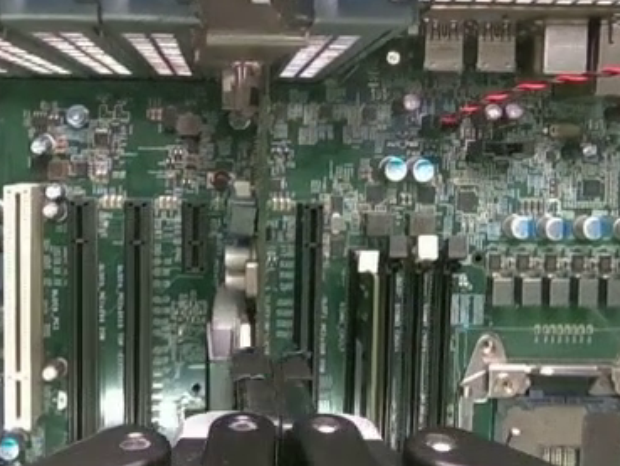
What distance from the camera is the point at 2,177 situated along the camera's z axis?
0.223 m

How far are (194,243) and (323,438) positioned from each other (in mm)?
126

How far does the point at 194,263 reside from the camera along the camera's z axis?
0.230 meters

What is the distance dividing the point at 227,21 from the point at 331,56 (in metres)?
0.050

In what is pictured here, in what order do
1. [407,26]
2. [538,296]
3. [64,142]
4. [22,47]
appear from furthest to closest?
[538,296] > [64,142] > [22,47] > [407,26]

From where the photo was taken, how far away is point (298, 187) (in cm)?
23.7

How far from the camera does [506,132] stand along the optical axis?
24.2 centimetres

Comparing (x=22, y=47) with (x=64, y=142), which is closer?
(x=22, y=47)

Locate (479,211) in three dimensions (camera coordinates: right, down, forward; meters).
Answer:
(0.060, -0.008, 0.246)

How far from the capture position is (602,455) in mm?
260

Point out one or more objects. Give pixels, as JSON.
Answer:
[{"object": "gpu", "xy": [237, 291]}]

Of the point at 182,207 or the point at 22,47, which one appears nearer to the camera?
the point at 22,47

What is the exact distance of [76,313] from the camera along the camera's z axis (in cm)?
23.0

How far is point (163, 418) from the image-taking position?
24.0 centimetres

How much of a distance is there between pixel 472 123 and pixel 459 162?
14mm

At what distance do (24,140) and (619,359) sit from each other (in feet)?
0.752

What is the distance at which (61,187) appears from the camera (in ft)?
0.722

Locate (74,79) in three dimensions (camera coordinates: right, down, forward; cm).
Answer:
(-8.3, -5.4, 22.2)
